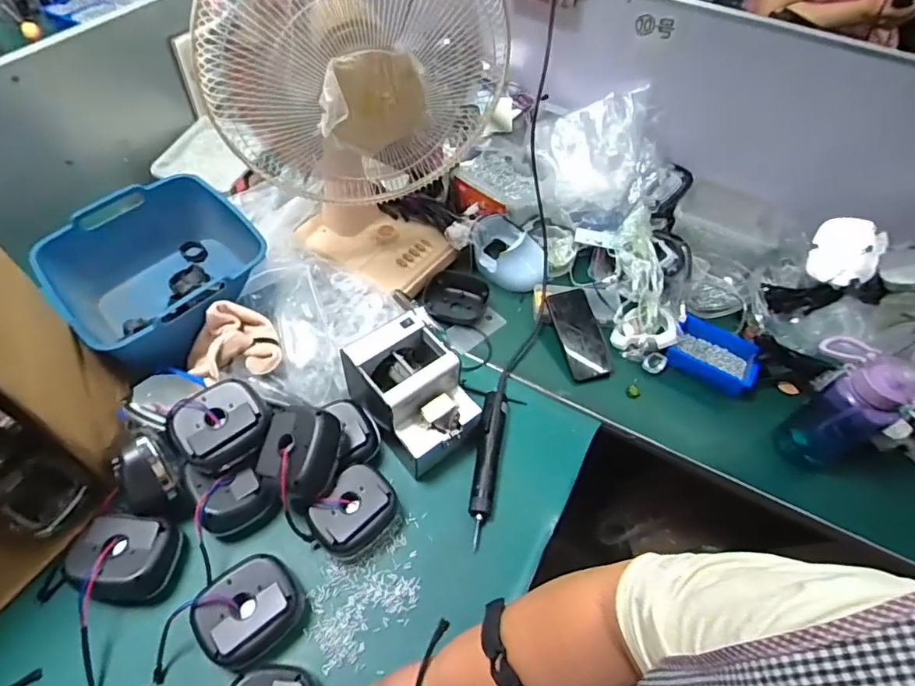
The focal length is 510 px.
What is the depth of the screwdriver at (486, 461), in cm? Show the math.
Edge pixels: (498, 391), (473, 551)
Real size across the line of sight ≈ 24.3 cm
Apparent size = √((498 - 473)² + (551 - 391)²) = 162 px
Depth = focal length × real size / apparent size = 510 × 24.3 / 162 = 76.5 cm
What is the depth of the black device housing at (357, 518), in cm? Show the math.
Edge pixels: (384, 477), (322, 547)
Real size across the line of sight ≈ 12.8 cm
Apparent size = √((384 - 322)² + (547 - 477)²) = 94 px
Depth = focal length × real size / apparent size = 510 × 12.8 / 94 = 69.4 cm
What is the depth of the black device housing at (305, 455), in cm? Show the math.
Edge pixels: (323, 410), (293, 498)
Real size across the line of sight ≈ 12.4 cm
Apparent size = √((323 - 293)² + (498 - 410)²) = 93 px
Depth = focal length × real size / apparent size = 510 × 12.4 / 93 = 68.0 cm
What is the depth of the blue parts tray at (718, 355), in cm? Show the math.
Edge pixels: (668, 347), (753, 388)
Real size across the line of sight ≈ 16.7 cm
Apparent size = √((753 - 668)² + (388 - 347)²) = 94 px
Depth = focal length × real size / apparent size = 510 × 16.7 / 94 = 90.6 cm
